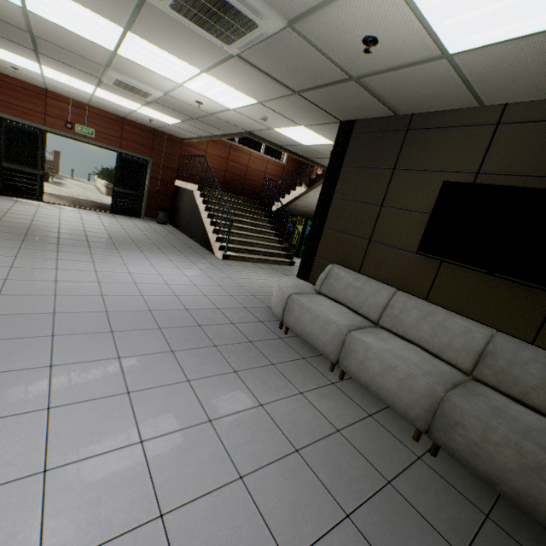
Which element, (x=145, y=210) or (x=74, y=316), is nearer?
(x=74, y=316)

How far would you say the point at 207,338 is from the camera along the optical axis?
11.0 ft

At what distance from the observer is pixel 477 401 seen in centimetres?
227

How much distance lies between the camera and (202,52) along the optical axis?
338 centimetres

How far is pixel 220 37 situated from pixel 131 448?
376 cm

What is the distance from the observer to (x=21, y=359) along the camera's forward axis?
2266 millimetres

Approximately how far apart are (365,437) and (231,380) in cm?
131

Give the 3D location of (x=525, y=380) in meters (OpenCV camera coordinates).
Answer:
(2.21, 0.93, 2.38)

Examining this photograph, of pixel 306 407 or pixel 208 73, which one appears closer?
pixel 306 407

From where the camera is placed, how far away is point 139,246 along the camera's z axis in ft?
21.6

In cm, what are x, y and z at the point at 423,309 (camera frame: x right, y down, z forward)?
(174, 42, 316)

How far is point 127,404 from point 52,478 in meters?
0.61

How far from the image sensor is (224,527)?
1.49 m

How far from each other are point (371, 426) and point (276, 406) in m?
0.92

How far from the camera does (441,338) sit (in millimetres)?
2916

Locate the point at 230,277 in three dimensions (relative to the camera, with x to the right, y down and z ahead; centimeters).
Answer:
(-93, 10, 604)

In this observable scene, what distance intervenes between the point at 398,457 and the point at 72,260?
5347 mm

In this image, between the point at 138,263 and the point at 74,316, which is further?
the point at 138,263

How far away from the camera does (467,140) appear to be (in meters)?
3.06

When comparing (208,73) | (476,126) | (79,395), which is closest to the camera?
(79,395)

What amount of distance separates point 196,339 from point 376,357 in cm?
203

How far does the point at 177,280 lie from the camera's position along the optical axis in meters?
5.03

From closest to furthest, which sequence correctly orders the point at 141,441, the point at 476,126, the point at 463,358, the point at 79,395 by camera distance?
the point at 141,441, the point at 79,395, the point at 463,358, the point at 476,126
